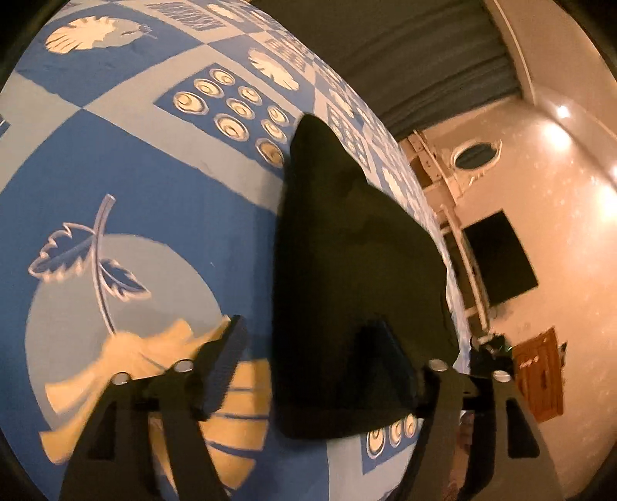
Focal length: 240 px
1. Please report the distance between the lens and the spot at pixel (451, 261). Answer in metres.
That's 1.962 m.
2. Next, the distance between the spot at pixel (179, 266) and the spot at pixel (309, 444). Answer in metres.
My estimate is 0.130 m.
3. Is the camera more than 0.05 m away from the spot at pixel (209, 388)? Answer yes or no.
yes
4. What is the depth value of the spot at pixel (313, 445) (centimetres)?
I'd say 11.7 cm.
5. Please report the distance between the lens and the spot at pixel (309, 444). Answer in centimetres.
Its depth is about 11.6 cm.
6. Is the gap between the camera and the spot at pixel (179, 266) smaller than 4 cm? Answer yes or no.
no
